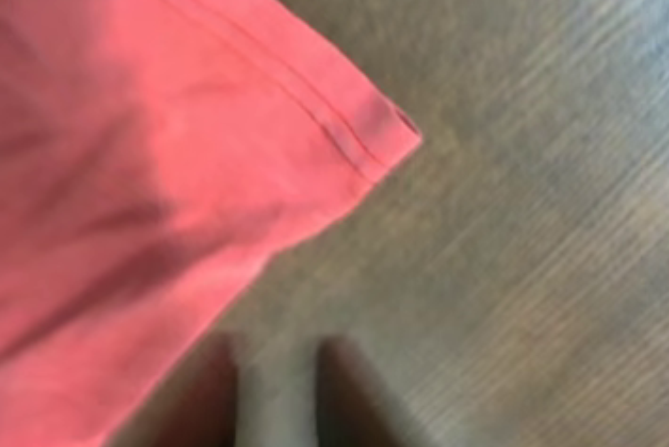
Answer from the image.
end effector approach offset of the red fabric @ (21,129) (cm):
10.8
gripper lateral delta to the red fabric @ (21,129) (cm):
left 8.2
